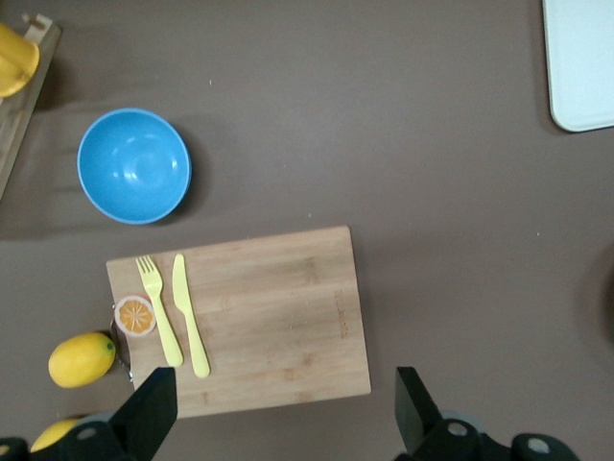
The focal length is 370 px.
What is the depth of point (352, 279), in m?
0.497
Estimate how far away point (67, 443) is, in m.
0.100
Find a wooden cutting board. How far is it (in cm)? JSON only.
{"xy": [275, 302], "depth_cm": 50.2}
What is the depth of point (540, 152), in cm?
48.4
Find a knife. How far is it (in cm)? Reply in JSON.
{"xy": [179, 278], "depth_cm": 49.8}
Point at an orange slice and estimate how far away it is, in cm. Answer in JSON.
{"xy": [135, 319], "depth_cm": 50.4}
